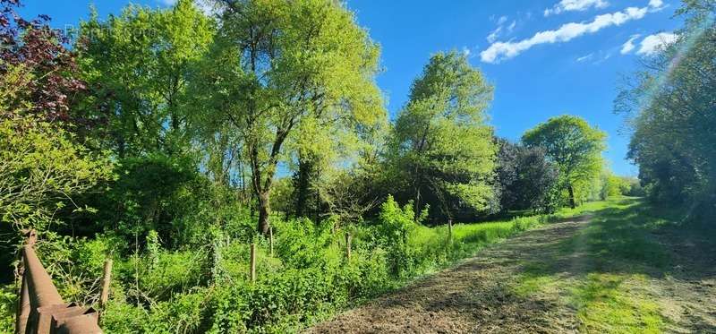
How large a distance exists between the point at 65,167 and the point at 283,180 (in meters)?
14.3

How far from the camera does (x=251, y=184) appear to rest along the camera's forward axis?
18000mm

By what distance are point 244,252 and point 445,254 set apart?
6.53 m

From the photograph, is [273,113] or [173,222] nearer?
[173,222]

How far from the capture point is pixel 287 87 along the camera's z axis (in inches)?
523

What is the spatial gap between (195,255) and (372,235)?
4835 mm

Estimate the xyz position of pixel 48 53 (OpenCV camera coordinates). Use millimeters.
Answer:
(-5795, -2130, 6492)

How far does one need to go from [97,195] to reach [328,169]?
28.3 feet

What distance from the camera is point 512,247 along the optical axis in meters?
13.9

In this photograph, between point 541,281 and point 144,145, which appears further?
point 144,145

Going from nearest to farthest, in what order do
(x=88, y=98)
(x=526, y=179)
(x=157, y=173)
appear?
(x=157, y=173) → (x=88, y=98) → (x=526, y=179)

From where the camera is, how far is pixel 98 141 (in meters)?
14.2

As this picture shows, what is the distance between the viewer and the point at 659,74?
1708 cm

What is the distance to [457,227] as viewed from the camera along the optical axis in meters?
17.0

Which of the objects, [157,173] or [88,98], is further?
[88,98]

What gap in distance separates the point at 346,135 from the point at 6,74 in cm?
1139

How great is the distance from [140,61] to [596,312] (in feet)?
65.4

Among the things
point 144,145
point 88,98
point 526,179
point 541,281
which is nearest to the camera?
point 541,281

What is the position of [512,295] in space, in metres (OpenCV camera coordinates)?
(3.48, 2.88, 7.80)

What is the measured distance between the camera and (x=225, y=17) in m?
15.0

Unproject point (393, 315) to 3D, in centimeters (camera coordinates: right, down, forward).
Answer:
(72, 302, 703)

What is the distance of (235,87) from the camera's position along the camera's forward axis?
1258 cm

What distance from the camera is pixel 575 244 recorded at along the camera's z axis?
45.8 feet
